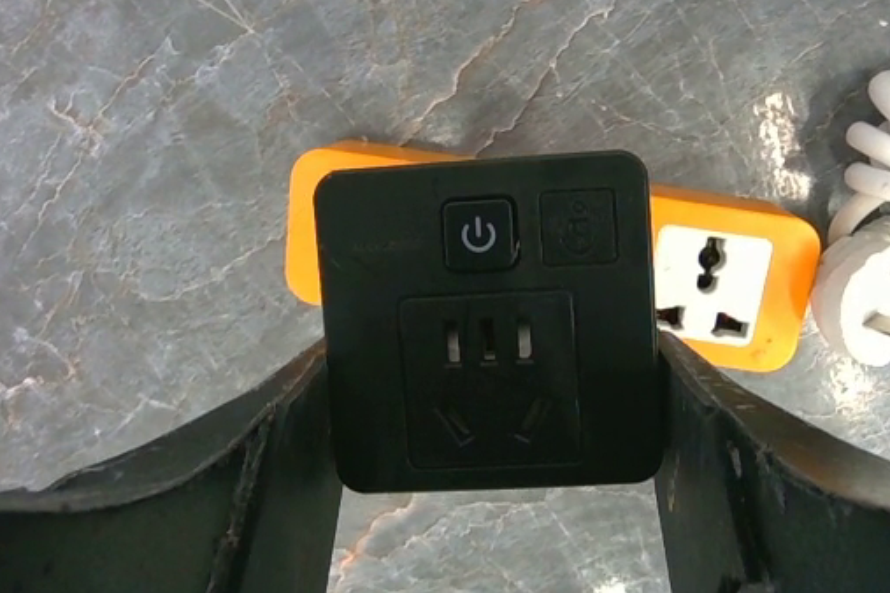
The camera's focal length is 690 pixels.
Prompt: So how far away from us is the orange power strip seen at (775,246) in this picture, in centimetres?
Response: Somewhere near 20.1 cm.

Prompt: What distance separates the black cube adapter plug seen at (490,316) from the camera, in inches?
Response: About 4.8 in.

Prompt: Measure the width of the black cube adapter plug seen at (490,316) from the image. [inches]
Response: I'd put it at 2.3 in.

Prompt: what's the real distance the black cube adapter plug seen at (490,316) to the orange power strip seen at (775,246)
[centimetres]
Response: Close to 11.5 cm.

